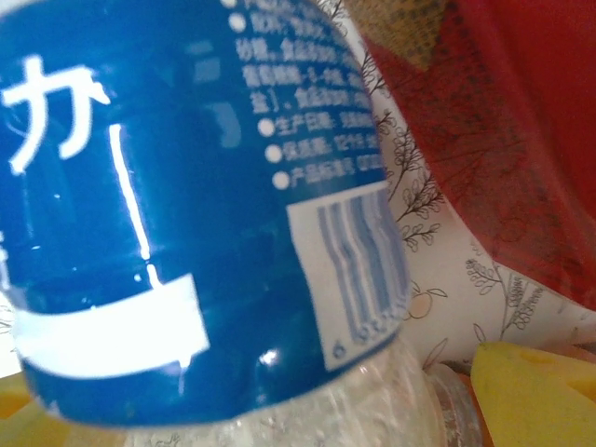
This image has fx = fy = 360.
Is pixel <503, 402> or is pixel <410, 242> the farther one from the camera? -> Pixel <410, 242>.
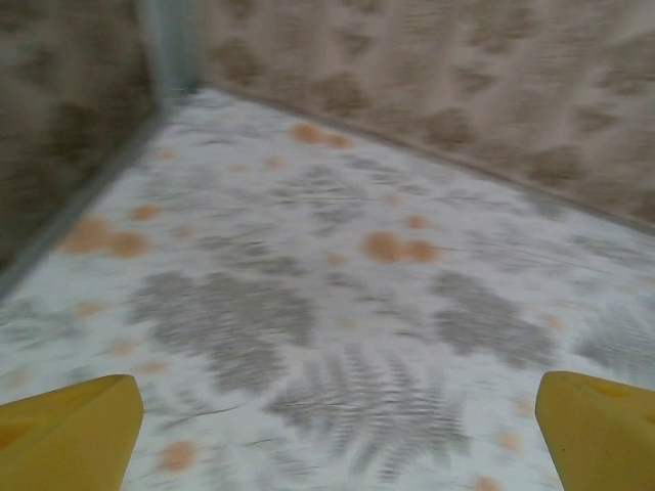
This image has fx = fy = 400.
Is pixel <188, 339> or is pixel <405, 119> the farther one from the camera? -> Pixel <405, 119>.
